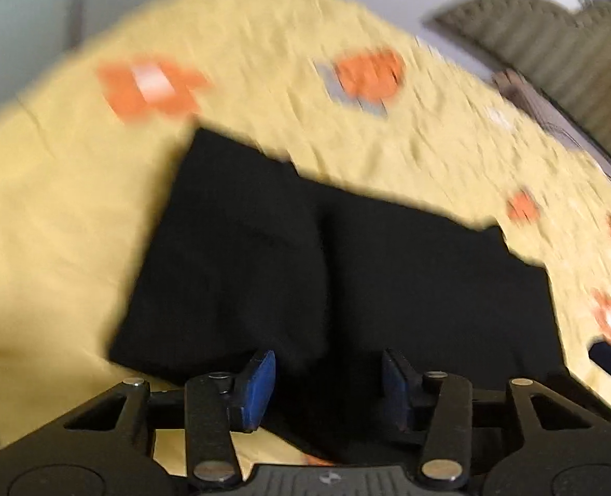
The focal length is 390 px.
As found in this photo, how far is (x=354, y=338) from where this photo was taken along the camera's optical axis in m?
0.189

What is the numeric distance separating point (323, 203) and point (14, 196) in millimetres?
187

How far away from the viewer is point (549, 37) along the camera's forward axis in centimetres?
98.2

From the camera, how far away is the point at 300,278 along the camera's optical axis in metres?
0.201

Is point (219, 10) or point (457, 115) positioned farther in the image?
point (457, 115)

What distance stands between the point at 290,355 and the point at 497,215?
1.035ft

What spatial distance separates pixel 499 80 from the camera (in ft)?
3.689

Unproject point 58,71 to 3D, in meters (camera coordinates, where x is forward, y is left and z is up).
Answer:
(0.232, 0.194, 0.138)

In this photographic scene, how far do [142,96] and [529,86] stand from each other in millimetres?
1309

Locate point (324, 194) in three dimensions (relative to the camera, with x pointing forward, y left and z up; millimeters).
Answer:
(232, -11, 33)

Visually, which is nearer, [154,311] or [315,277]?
[154,311]

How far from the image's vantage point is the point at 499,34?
1.045m

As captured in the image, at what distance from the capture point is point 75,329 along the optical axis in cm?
16.0

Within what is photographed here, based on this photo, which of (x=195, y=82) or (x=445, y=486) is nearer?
(x=445, y=486)

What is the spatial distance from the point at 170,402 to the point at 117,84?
0.249 metres

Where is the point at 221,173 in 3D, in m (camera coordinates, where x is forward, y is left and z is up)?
(0.220, 0.049, 0.043)

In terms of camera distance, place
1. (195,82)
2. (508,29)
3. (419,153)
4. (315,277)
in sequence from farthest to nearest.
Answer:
1. (508,29)
2. (419,153)
3. (195,82)
4. (315,277)

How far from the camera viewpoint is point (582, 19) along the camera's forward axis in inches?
35.04

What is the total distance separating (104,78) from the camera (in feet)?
0.802

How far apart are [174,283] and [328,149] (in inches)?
7.25

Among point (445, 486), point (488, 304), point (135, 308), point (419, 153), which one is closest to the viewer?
point (445, 486)

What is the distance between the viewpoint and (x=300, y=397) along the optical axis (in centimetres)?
16.6

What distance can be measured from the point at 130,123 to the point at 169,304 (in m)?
0.139
